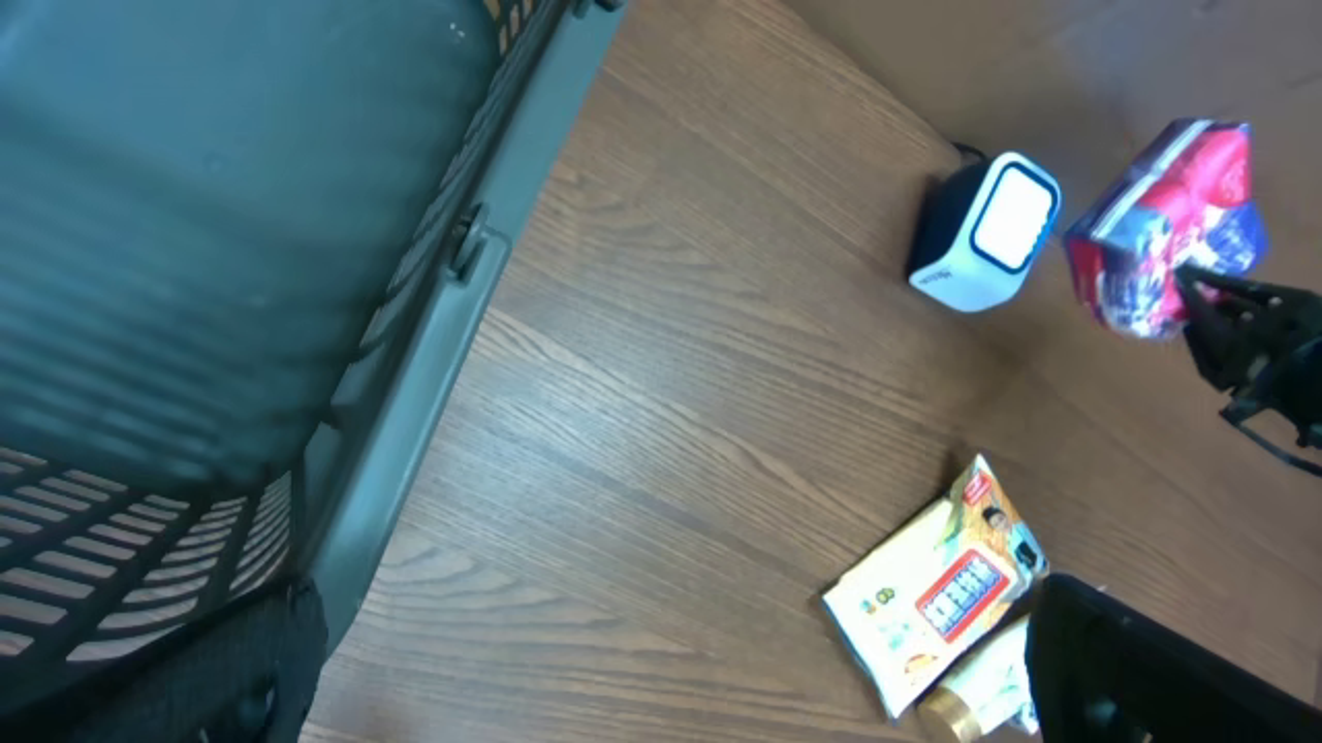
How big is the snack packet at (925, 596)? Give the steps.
Physical size ≈ 18.9 cm
Edge pixels: (857, 657), (1017, 516)
Size in the image = √((1017 − 857)² + (657 − 516)²) = 213 px
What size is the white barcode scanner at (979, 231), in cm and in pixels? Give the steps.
Physical size ≈ 14.1 cm
Edge pixels: (942, 302), (1021, 155)
Size in the image = √((1021 − 942)² + (302 − 155)²) = 167 px
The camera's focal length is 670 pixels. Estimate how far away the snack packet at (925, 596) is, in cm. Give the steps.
Distance from the camera = focal length × physical size ÷ size in the image = 670 × 18.9 ÷ 213 = 59.5 cm
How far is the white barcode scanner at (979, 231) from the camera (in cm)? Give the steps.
Distance from the camera = focal length × physical size ÷ size in the image = 670 × 14.1 ÷ 167 = 56.6 cm
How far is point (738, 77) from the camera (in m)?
0.57
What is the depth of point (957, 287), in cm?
61.0
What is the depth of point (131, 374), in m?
0.36
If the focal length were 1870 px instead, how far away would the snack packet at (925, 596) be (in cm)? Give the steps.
Distance from the camera = focal length × physical size ÷ size in the image = 1870 × 18.9 ÷ 213 = 165.9 cm
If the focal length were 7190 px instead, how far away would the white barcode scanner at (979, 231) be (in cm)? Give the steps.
Distance from the camera = focal length × physical size ÷ size in the image = 7190 × 14.1 ÷ 167 = 607.1 cm
